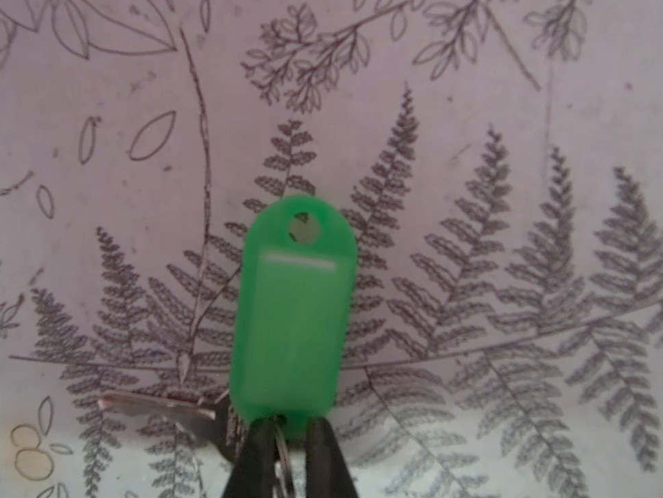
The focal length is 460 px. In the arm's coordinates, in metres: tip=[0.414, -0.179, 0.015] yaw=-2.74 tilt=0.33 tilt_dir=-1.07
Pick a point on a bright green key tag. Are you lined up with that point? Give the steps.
Bright green key tag: at (300, 245)
Going straight down, the gripper lands at: (289, 427)
Offset right in the picture ≈ 0.003 m
Offset up in the picture ≈ 0.042 m
Picture right, in the arm's axes = (cos(yaw), sin(yaw)) = (cos(-2.74), sin(-2.74)) = (-0.920, -0.391)
Picture up, in the arm's axes = (-sin(yaw), cos(yaw)) = (0.391, -0.920)
Move = offset right * picture right + offset up * picture up = 0.003 * (-0.920, -0.391) + 0.042 * (0.391, -0.920) = (0.014, -0.040) m
Target = tip + move = (0.414, -0.179) + (0.014, -0.040) = (0.428, -0.219) m
Length of the move = sqrt(0.014^2 + (-0.040)^2) = 0.042 m
Lined up (within 0.02 m)? 0.042 >= 0.02, so no
